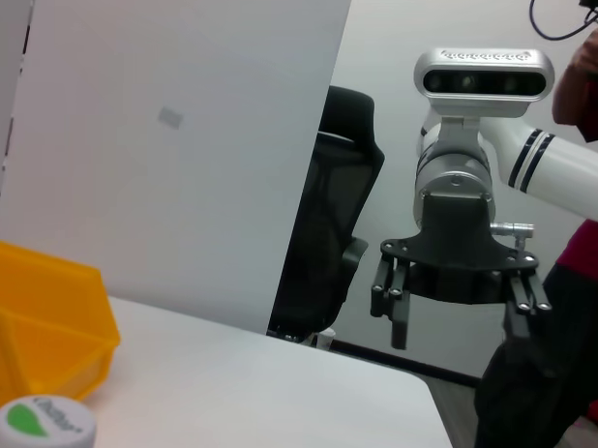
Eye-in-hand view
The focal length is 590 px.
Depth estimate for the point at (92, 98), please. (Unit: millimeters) It's roughly 798 millimeters from the lens.
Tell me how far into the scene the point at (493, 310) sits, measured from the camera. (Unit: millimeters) Roughly 2955 millimeters.
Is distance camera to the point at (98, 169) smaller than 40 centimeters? nope
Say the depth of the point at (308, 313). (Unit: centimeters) Somewhere near 194.6 centimeters.
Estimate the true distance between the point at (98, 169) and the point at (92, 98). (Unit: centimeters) Best guess: 9.6 centimeters.
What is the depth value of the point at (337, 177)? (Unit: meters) Somewhere near 2.315 meters.
